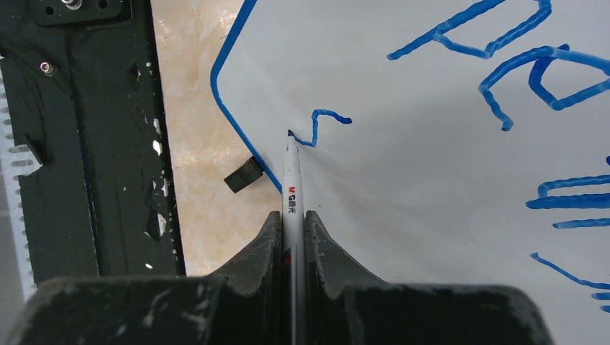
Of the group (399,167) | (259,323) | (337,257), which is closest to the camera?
(259,323)

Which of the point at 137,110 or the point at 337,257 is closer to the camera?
the point at 337,257

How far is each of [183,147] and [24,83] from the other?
5.08 inches

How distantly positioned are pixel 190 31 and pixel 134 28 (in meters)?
0.043

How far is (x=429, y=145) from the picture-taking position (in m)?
0.129

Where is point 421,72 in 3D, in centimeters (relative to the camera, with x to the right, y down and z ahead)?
(4.4, -3.9, 11.7)

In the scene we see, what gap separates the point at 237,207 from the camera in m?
0.244

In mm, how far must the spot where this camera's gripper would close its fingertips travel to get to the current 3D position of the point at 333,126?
49

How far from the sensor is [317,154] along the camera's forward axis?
6.84 inches

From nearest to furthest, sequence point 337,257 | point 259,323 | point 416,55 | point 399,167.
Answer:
point 259,323 → point 337,257 → point 416,55 → point 399,167

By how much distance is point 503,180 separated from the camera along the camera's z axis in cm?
11.7

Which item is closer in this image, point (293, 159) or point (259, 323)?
point (259, 323)

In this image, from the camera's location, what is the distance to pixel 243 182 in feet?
0.681

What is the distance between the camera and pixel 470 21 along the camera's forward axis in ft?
0.327

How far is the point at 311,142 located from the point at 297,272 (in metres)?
0.088

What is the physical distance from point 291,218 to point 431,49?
0.274 ft

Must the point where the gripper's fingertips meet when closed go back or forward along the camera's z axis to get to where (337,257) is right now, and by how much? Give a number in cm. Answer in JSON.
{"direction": "back", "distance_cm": 6.0}

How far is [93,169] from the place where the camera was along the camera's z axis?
24.2 cm

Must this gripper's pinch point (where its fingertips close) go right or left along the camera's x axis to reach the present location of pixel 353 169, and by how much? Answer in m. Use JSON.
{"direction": "right", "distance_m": 0.029}

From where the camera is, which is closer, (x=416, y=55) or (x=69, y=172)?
(x=416, y=55)

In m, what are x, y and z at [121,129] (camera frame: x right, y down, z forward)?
(-0.143, -0.036, 0.241)

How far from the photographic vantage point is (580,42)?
86 mm

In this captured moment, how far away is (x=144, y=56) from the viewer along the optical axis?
237 mm

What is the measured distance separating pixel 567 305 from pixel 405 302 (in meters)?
0.140

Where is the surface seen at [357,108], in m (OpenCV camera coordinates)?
(0.024, -0.030, 0.142)

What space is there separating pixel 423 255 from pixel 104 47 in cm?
26.8

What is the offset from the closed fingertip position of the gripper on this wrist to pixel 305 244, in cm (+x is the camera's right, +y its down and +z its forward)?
(0.4, 0.4, -4.1)
